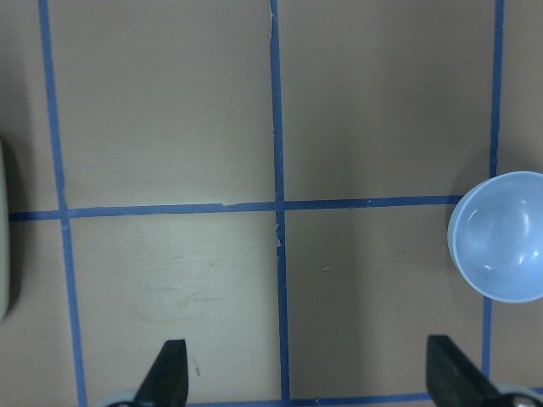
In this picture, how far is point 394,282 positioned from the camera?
1.500 feet

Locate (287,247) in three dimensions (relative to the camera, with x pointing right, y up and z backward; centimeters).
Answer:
(1.5, -4.8, -45.0)

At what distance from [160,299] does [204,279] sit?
0.185ft

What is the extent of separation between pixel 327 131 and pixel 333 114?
0.067 feet

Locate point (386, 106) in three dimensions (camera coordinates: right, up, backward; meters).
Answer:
(0.124, 0.109, -0.435)

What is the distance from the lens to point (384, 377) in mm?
470

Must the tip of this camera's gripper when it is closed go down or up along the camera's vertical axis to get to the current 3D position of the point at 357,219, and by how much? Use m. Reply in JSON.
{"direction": "up", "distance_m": 0.041}

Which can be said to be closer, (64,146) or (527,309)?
(64,146)

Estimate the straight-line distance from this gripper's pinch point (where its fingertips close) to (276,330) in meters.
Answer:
0.313

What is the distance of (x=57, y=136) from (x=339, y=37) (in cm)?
32.6

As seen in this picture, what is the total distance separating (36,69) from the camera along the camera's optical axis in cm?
42.2

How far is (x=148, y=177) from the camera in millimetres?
438

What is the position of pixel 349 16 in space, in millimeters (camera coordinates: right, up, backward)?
(82, 203, -423)

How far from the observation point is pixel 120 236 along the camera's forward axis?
17.52 inches

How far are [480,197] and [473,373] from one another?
14.25 inches

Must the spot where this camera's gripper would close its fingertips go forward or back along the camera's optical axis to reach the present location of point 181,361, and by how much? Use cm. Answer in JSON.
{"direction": "back", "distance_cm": 2.2}

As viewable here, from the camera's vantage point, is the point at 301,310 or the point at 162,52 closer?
the point at 162,52

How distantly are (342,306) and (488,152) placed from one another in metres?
0.241

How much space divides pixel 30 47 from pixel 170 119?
166 millimetres

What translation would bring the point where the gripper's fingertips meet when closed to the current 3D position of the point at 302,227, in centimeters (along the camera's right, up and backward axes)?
(2.0, 3.2, -28.8)

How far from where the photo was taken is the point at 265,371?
1.529ft

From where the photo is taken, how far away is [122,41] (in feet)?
1.382

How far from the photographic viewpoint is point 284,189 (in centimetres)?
44.3

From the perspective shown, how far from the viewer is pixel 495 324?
466mm
